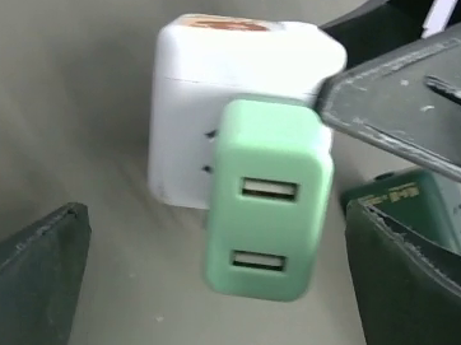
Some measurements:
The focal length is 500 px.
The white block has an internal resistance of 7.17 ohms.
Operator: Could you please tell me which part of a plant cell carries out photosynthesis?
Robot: The chloroplast
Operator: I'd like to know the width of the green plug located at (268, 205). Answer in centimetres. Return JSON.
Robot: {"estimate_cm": 2.9}
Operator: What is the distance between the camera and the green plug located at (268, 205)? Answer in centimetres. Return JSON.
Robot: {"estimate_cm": 12.3}
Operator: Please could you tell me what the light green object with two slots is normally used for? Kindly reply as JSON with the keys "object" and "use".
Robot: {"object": "USB charger", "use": "charging electronic devices"}
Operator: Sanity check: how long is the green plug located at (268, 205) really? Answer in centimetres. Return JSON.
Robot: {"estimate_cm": 5.3}
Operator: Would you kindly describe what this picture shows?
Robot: A light green block with two slots sits against a white block on a grey surface, with a dark green object to the right and dark gripper parts around the edges.
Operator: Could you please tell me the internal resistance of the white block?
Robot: The white block's internal resistance is 7.17 ohms.
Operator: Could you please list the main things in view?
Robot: Light green block with two slots, white block, dark green object, gripper parts
